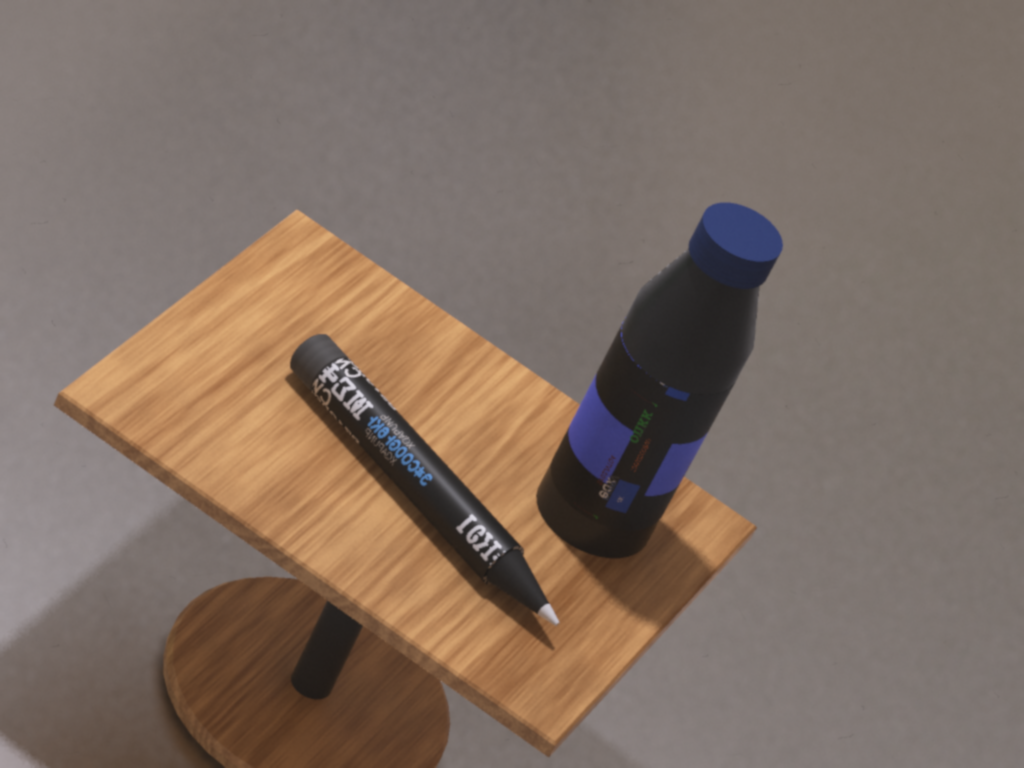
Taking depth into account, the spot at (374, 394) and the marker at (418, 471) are 0.04 m apart.
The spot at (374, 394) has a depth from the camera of 1.42 m.
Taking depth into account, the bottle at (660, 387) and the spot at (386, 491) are 0.11 m apart.
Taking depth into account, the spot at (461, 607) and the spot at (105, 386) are 0.15 m apart.
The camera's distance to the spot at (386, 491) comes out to 1.41 m.
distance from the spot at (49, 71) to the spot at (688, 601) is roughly 0.46 m
